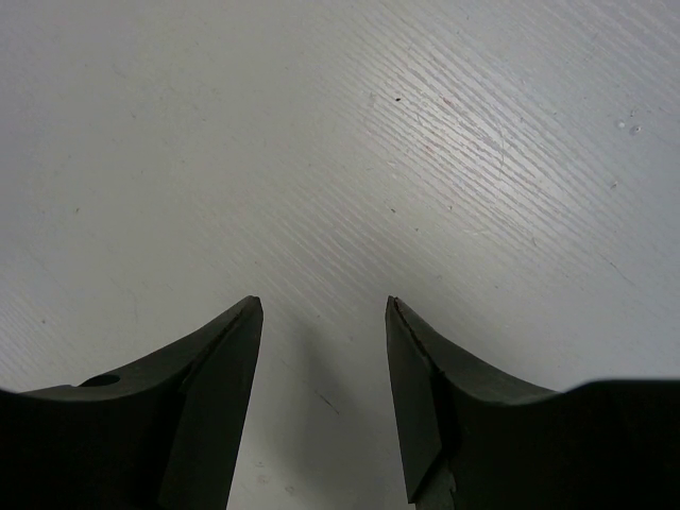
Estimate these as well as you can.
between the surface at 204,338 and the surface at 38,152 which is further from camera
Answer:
The surface at 38,152
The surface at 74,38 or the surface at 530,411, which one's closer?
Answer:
The surface at 530,411
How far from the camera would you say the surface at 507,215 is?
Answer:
176 mm
